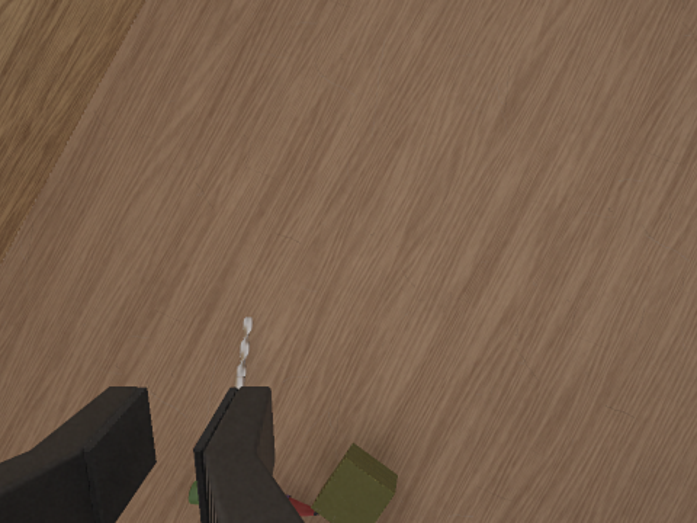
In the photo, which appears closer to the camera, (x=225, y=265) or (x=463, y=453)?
(x=463, y=453)

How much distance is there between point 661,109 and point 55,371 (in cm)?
52.0

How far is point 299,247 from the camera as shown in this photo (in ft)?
1.462

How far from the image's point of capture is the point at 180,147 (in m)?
0.465

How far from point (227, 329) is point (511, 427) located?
0.765 ft

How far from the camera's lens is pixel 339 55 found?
45.2 centimetres

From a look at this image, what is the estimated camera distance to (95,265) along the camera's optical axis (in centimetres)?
46.8

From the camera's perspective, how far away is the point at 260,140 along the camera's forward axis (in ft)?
1.497

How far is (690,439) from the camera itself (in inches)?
15.54

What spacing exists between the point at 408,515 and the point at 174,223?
292 mm

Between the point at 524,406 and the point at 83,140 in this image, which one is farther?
the point at 83,140

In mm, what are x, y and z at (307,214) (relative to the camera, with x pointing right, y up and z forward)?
(-33, 37, 447)

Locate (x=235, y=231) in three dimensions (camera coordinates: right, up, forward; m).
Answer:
(-0.089, 0.024, 0.454)

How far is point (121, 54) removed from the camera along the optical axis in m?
0.478

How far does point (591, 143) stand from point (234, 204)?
0.286 m

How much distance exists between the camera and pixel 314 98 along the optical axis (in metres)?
0.453

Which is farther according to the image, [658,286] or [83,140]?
[83,140]
